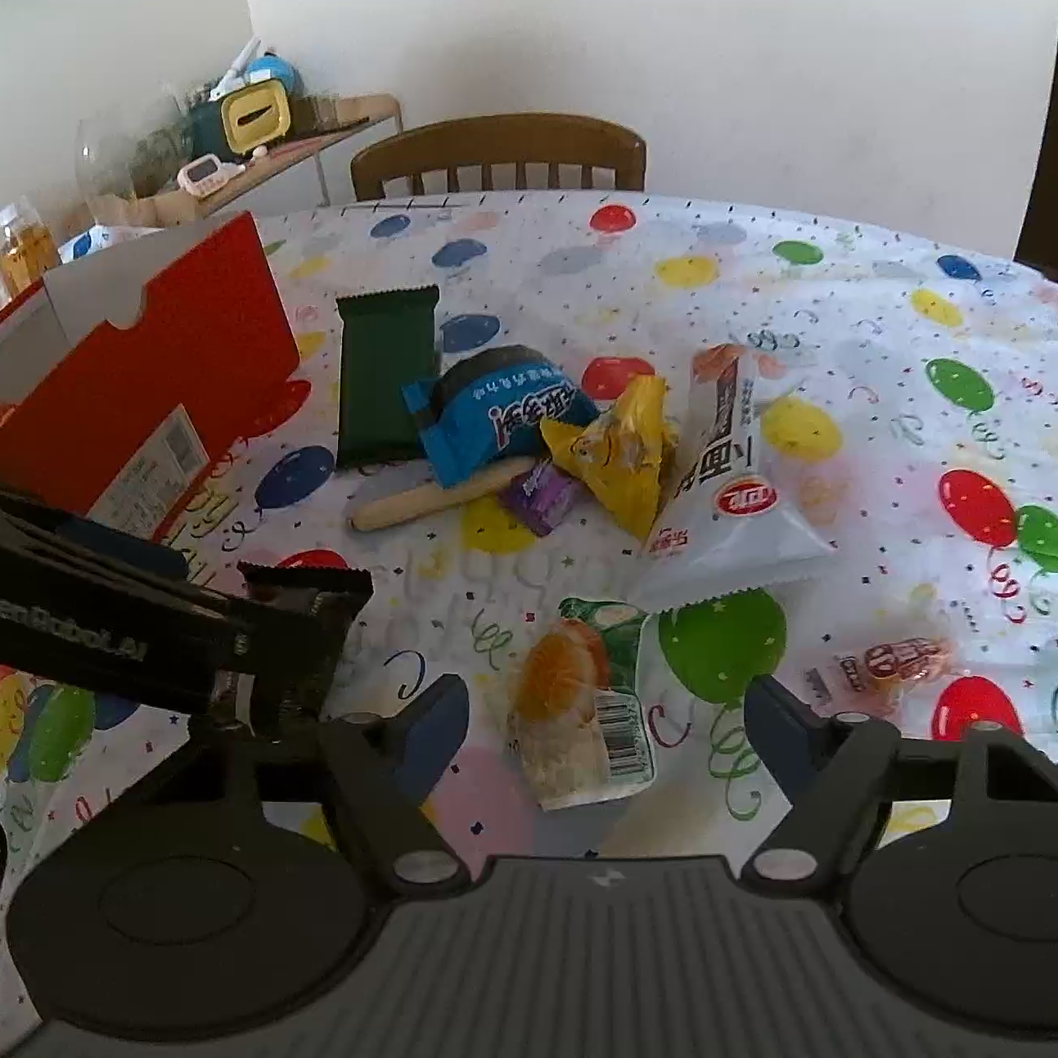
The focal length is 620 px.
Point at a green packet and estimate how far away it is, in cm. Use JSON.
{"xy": [578, 735], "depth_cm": 15.1}
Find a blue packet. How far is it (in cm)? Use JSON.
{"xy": [483, 409], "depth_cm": 23.6}
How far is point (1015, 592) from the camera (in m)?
0.207
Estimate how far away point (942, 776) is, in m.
0.076
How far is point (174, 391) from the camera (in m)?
0.237
